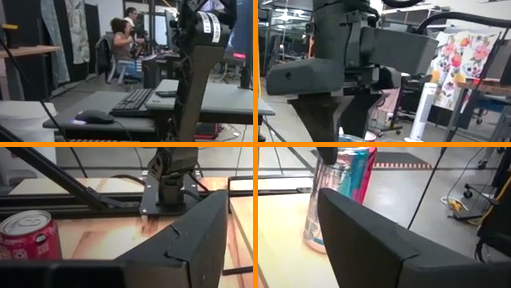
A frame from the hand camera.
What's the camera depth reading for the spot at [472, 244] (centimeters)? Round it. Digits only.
202
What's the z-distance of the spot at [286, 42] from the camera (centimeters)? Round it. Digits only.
484
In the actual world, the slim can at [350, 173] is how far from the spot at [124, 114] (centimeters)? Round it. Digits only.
94
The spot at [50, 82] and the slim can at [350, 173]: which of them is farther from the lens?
spot at [50, 82]
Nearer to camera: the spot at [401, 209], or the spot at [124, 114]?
spot at [124, 114]
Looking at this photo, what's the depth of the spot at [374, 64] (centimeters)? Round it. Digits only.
30
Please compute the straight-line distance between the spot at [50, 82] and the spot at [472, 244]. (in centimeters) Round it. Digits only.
477
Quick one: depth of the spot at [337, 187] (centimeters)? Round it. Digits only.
32
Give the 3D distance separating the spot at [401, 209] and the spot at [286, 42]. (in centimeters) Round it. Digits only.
336
